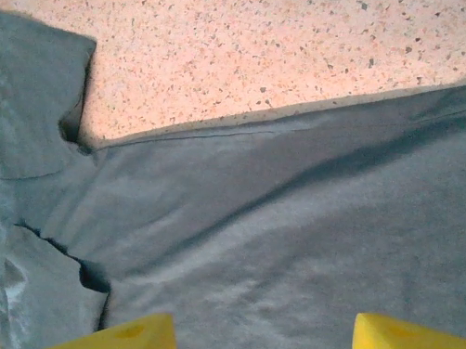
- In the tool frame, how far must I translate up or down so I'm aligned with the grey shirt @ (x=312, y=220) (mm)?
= 46 down
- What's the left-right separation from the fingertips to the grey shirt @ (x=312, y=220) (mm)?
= 33 to the right
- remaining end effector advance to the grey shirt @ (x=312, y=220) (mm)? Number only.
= 136
